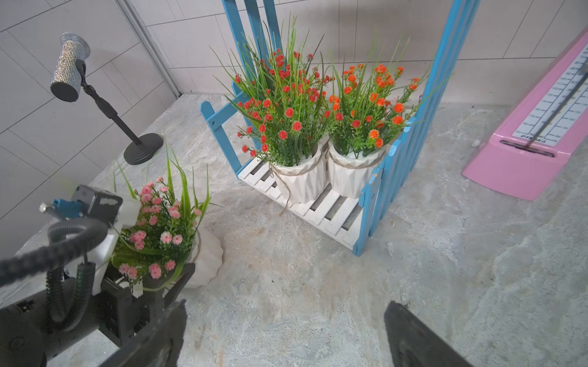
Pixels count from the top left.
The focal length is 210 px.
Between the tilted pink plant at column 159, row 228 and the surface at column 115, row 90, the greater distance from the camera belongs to the surface at column 115, row 90.
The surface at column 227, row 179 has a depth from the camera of 479 millimeters.
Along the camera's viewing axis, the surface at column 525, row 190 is 299 millimeters out.
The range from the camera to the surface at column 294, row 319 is 291 millimeters.
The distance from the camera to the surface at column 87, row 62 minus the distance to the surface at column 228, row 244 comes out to 230 millimeters.
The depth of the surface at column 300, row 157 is 318 millimeters.
